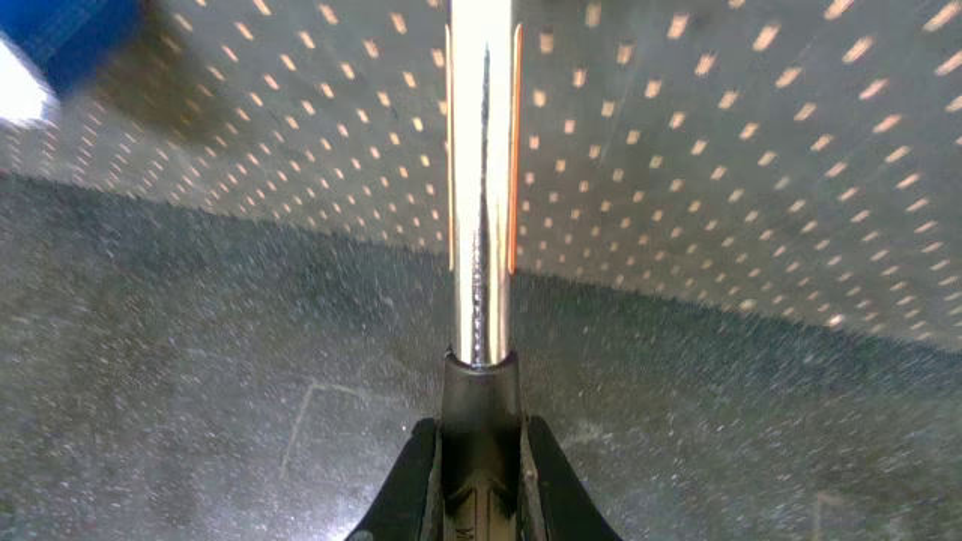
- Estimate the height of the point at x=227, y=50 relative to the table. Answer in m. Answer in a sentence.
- It's 0.156 metres up.
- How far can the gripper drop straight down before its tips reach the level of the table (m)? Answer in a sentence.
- The tips are 0.204 metres up.
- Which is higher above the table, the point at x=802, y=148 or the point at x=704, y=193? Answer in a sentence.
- It's the point at x=802, y=148.
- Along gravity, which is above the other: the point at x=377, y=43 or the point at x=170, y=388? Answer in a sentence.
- The point at x=377, y=43 is higher.
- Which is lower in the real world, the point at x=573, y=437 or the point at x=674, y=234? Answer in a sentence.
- The point at x=573, y=437 is lower.
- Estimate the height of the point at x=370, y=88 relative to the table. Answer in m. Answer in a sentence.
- It's 0.146 metres up.
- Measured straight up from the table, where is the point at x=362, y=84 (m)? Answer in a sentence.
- It's 0.147 metres up.
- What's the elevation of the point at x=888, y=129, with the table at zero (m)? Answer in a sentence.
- It's 0.162 metres up.
